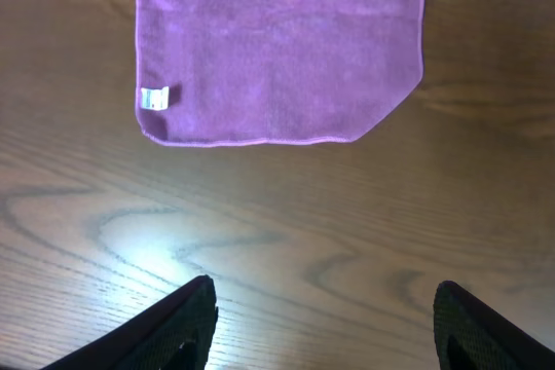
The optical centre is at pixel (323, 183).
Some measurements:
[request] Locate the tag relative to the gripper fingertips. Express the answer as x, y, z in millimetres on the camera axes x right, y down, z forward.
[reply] (-175, -124, 248)
